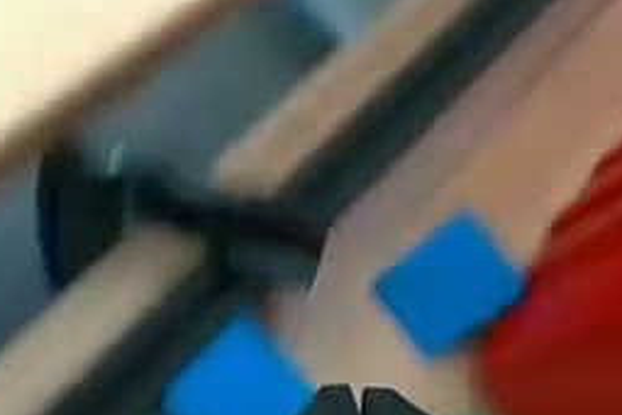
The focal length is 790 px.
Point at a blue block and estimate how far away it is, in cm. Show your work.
Pixel: (454, 284)
Edge pixels: (401, 325), (496, 249)
Apparent span = √((496 - 401)² + (325 - 249)²) = 122 px
True span ≈ 3.9 cm
Depth = focal length · true span / apparent span = 790 · 3.9 / 122 = 25.3 cm
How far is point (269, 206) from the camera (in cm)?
22.1
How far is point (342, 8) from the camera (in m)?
0.28
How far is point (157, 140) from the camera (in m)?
0.24
